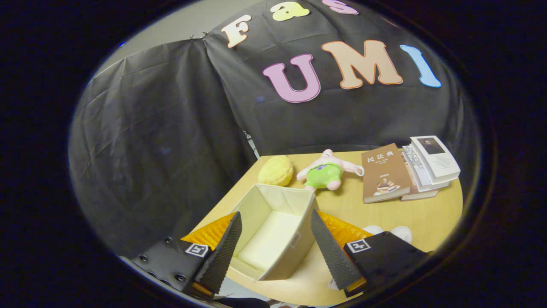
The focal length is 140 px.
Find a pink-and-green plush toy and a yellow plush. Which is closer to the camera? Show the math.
Pink-and-green plush toy: at (327, 173), depth ≈ 44.1 cm
Yellow plush: at (276, 171), depth ≈ 58.5 cm
Compare the depths: 44.1 < 58.5
Closer to the camera: pink-and-green plush toy
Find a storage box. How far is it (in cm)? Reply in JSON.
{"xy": [274, 230], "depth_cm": 40.2}
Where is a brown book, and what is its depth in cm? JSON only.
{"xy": [384, 173], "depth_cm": 37.1}
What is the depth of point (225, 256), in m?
0.07
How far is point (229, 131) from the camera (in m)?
0.92
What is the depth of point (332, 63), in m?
0.51
